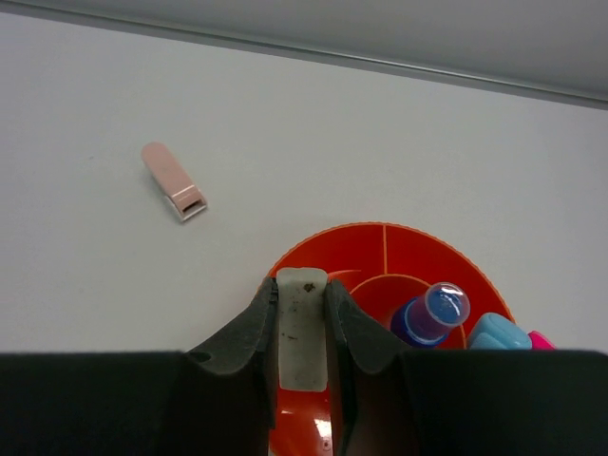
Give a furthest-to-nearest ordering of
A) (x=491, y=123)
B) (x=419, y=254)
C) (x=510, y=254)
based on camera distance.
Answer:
(x=491, y=123) → (x=510, y=254) → (x=419, y=254)

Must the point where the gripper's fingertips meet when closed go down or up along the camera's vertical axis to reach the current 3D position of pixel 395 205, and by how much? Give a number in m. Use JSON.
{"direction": "up", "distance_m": 0.046}

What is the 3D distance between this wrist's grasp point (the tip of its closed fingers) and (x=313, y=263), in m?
0.088

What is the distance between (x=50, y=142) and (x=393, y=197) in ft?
1.088

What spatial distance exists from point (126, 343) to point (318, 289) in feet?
0.657

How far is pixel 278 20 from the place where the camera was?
46.7 centimetres

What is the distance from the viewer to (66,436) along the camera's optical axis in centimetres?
2.9

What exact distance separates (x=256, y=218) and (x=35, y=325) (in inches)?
7.24

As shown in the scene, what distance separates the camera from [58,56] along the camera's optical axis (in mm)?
412

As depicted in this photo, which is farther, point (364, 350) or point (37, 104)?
point (37, 104)

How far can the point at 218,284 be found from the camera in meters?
0.298

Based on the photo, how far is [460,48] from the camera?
0.459m

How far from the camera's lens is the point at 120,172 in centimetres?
34.3

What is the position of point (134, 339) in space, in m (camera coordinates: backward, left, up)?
(-0.273, 0.128, -0.080)

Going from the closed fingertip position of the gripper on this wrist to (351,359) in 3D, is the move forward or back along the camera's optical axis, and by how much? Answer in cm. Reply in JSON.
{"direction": "back", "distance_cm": 7.0}

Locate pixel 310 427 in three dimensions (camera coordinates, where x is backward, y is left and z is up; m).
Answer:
(-0.244, -0.001, -0.129)

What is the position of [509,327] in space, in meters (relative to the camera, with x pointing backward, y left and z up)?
(-0.162, -0.088, -0.042)

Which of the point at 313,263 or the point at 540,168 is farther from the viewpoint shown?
the point at 540,168

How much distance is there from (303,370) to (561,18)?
48.6 centimetres

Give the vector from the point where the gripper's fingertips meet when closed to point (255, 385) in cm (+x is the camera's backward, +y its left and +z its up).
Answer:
(6.7, 1.0, -1.1)

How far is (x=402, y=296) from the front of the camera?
0.195 m

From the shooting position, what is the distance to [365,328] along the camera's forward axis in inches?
3.71

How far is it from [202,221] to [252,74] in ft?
0.638

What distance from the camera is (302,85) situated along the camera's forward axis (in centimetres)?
41.5

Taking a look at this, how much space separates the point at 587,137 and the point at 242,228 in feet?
1.260

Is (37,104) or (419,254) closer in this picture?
(419,254)

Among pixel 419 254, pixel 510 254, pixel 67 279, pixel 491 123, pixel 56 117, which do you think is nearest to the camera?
pixel 419 254
